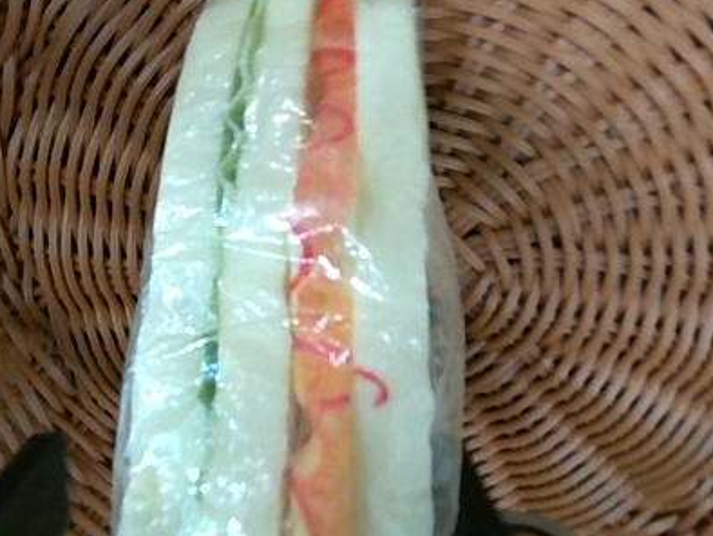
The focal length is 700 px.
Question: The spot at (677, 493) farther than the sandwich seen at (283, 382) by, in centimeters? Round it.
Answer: About 10 centimeters

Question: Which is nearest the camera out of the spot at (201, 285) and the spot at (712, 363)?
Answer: The spot at (201, 285)

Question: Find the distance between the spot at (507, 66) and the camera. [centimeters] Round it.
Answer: About 17 centimeters

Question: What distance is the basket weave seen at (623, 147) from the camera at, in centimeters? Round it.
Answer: About 17 centimeters

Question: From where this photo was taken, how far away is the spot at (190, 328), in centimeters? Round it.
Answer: About 11 centimeters

